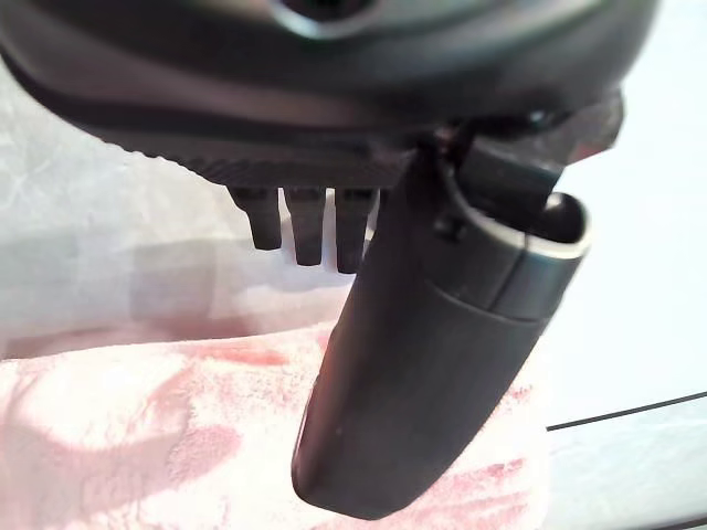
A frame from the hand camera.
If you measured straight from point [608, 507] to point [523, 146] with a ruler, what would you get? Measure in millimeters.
442mm
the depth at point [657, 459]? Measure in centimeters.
30.4cm
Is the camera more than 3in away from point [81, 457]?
yes
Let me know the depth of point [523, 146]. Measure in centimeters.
4.6cm
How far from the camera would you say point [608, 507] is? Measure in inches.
12.9in
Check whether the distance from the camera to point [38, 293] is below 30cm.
yes
